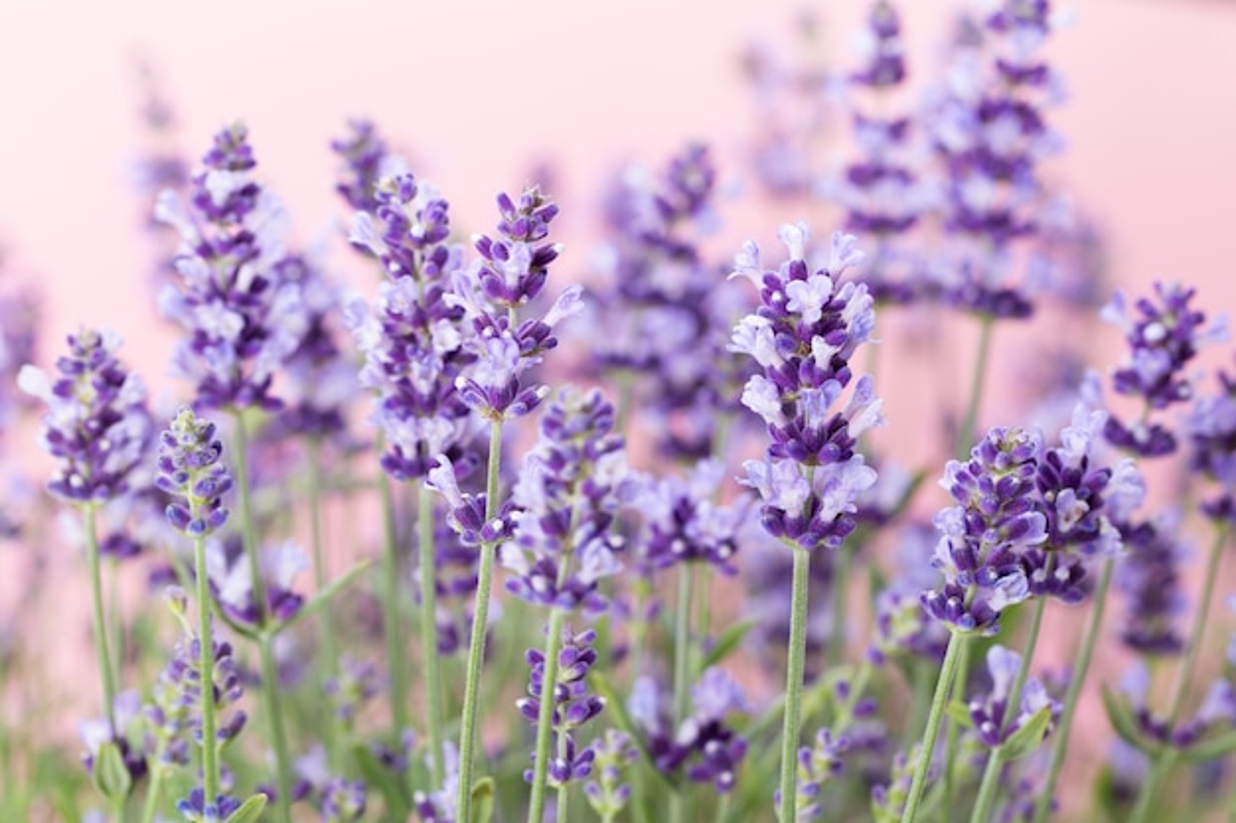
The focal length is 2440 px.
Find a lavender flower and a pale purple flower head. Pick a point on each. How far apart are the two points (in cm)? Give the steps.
Lavender flower: pixel (806, 391), depth ≈ 30.8 cm
Pale purple flower head: pixel (231, 281), depth ≈ 36.0 cm
Gap across the image ≈ 8.2 cm
Depth gap = 36.0 - 30.8 = 5.2 cm
Total distance = sqrt(gap across the image^2 + depth gap^2) = sqrt(8.2^2 + 5.2^2) = 9.7 cm
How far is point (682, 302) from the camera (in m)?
0.457
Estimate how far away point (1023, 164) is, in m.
0.438
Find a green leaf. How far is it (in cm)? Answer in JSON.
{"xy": [326, 595], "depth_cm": 37.2}
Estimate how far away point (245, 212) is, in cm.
35.3
